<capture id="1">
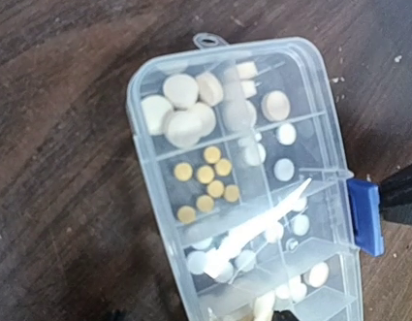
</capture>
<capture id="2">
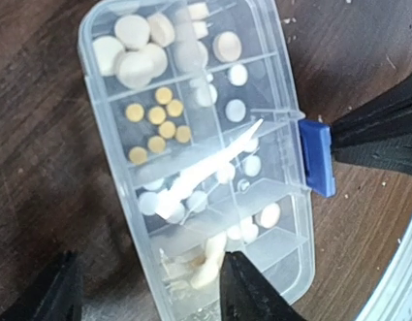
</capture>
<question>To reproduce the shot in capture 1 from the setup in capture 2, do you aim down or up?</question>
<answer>Up.</answer>
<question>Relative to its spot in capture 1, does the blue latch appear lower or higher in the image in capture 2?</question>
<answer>Higher.</answer>
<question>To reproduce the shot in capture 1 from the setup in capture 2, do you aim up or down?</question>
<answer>Up.</answer>
